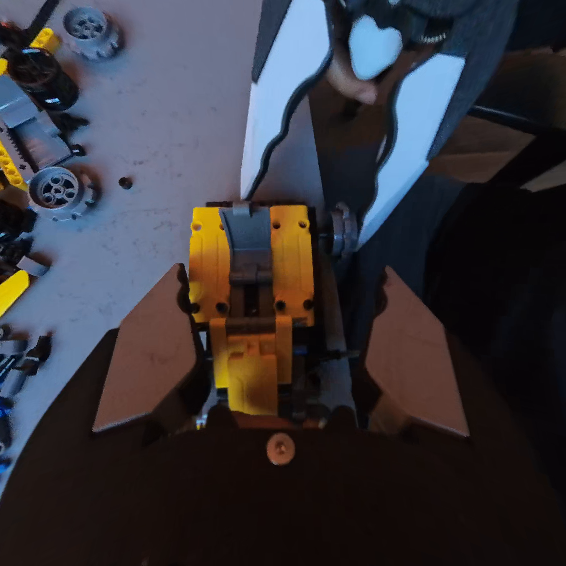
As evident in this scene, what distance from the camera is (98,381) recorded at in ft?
0.219

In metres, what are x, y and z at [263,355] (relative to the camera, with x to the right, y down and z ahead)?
(-0.009, 0.035, 0.115)

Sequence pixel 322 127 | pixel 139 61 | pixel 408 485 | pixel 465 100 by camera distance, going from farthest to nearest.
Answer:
pixel 322 127 → pixel 139 61 → pixel 465 100 → pixel 408 485

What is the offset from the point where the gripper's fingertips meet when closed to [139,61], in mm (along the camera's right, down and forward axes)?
(-113, -160, 35)

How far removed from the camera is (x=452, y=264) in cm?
25.2

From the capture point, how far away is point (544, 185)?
556 millimetres

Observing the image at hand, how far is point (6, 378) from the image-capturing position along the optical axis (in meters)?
0.144

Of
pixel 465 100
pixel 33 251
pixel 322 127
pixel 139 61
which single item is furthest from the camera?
pixel 322 127

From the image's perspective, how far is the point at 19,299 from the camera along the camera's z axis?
0.511 ft

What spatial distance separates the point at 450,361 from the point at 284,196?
150mm

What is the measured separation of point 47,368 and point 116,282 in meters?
0.067

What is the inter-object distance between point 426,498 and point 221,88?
255mm

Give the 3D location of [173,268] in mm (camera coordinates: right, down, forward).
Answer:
(-55, -7, 119)

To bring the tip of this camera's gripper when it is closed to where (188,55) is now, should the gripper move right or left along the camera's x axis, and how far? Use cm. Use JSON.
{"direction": "left", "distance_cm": 7.6}

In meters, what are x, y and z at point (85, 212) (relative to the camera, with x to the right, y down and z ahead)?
(-0.134, -0.048, 0.161)

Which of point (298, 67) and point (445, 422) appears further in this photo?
point (298, 67)

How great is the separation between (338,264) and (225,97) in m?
0.193

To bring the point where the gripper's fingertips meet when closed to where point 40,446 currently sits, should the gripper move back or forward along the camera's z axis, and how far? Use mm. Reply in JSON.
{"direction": "back", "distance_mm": 99}

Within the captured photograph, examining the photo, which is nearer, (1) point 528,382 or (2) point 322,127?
(1) point 528,382

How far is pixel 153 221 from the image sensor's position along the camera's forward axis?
0.171 metres

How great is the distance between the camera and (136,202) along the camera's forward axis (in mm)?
172

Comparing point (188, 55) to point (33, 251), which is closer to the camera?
point (33, 251)

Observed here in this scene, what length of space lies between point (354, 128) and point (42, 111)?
266 mm

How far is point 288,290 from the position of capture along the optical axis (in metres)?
0.134

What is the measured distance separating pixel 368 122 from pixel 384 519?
32.4 centimetres

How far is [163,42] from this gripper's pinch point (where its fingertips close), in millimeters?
207

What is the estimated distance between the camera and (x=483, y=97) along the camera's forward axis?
0.252m
